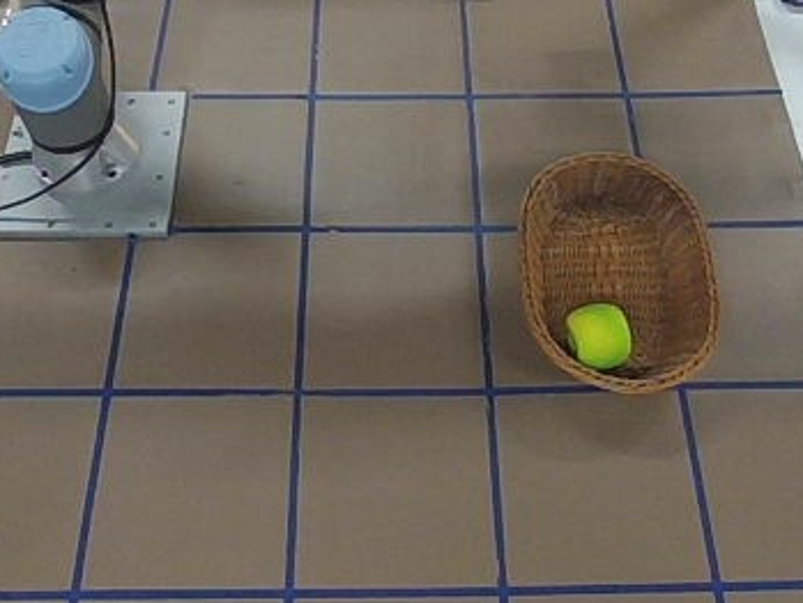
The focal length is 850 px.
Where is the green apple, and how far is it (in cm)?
(599, 334), 99.8 cm
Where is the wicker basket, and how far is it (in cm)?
(617, 249), 114.1 cm
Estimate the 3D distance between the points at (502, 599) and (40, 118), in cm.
79.9
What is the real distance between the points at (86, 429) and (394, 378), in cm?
38.4
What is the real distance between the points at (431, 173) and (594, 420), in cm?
41.7
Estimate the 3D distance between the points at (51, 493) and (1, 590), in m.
0.114
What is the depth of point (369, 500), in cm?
99.5
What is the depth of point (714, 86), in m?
1.304
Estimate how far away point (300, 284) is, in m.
1.143
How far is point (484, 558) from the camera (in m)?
0.962
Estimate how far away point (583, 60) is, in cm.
133.7
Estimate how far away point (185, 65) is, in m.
1.334
